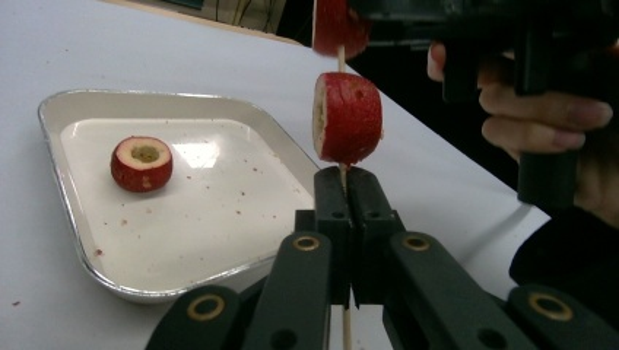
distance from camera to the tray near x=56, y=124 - 17.6 centimetres.
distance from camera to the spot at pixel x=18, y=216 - 13.7 centimetres.
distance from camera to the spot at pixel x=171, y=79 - 28.3 centimetres.
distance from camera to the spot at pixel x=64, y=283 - 12.4 centimetres.
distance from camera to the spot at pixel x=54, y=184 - 15.6 centimetres.
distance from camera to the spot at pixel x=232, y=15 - 150.7 centimetres.
